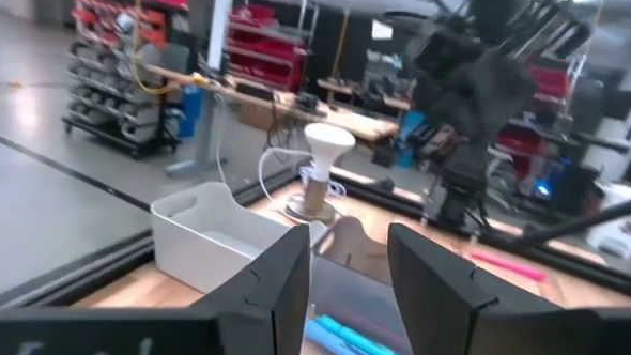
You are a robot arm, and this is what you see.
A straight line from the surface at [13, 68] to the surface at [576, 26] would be 574 centimetres long.
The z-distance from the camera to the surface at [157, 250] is 42 centimetres.
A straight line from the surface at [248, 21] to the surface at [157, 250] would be 597 centimetres long.
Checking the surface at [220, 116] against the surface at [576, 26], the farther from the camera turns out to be the surface at [220, 116].
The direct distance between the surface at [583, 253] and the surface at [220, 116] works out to 303 centimetres.
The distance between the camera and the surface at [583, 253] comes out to 76 centimetres.
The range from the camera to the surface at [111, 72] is 304 centimetres.
